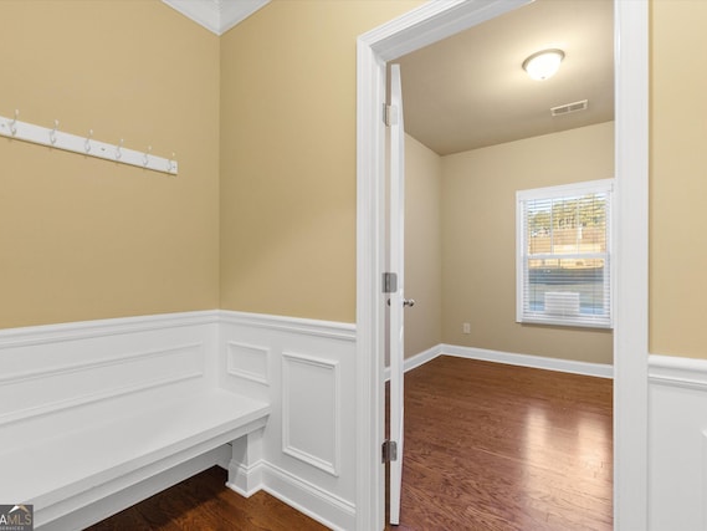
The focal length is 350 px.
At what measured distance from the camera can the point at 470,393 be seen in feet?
11.0

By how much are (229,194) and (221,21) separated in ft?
3.56

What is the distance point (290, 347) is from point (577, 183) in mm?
3829

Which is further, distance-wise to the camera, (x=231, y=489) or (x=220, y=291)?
(x=220, y=291)

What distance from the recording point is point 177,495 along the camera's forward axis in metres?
1.81

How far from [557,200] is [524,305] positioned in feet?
4.27

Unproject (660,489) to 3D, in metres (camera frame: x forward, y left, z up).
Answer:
(0.98, -0.86, -0.63)

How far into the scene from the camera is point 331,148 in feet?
5.47

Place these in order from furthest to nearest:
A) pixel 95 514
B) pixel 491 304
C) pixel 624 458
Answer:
pixel 491 304 → pixel 95 514 → pixel 624 458

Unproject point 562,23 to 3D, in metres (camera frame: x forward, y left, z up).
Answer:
(2.23, -1.33, 1.54)

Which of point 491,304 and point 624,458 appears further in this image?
point 491,304

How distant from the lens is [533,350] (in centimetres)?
422

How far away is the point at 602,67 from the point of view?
8.87 feet

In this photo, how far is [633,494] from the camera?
101 cm

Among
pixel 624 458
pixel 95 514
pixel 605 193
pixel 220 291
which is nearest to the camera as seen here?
pixel 624 458

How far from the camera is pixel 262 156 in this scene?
1.96 meters

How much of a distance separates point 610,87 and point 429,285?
2.66 meters

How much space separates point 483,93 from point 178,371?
128 inches

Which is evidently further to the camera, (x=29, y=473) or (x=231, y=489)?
(x=231, y=489)

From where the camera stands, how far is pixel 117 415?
1738 millimetres

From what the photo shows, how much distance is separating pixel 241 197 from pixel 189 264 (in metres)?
0.51

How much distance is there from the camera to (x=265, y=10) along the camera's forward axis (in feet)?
6.38

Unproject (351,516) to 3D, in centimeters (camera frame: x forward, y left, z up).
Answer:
(155, 1, -112)
